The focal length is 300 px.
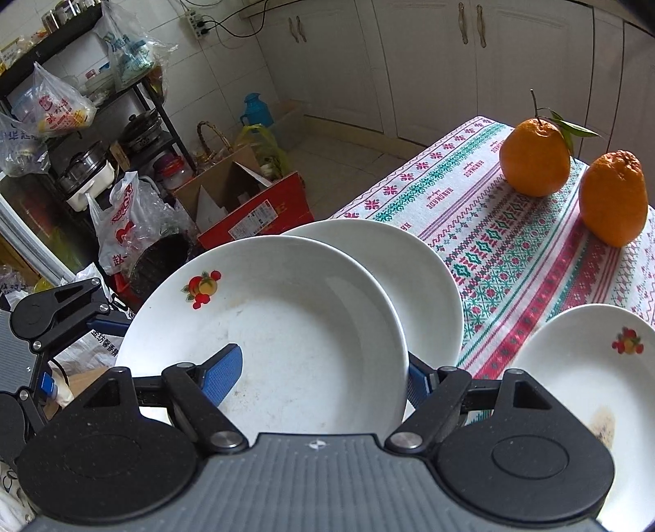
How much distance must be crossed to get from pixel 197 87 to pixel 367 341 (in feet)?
5.44

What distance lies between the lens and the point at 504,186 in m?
0.27

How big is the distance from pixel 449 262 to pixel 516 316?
0.07m

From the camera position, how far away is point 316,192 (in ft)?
4.16

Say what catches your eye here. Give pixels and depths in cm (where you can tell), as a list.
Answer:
- stained plate (573, 368)
- plain plate (409, 262): 21.1 cm

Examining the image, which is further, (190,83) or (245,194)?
(190,83)

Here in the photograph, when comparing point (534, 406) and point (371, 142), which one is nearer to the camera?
point (534, 406)

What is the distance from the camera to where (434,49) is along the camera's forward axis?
2.381ft

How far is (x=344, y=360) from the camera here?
0.15 meters

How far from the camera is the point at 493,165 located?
29.3 centimetres

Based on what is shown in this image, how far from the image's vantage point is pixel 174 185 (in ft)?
4.06

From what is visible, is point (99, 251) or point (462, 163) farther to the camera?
point (99, 251)

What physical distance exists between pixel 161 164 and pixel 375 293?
1470 mm

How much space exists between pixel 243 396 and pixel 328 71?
1.44 m

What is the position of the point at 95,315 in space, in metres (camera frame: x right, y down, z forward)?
(-0.161, 0.025, 0.179)

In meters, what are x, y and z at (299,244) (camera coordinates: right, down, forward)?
(-0.010, -0.020, 0.169)

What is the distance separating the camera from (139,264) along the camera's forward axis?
87.7cm

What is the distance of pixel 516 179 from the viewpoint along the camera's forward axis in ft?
0.81
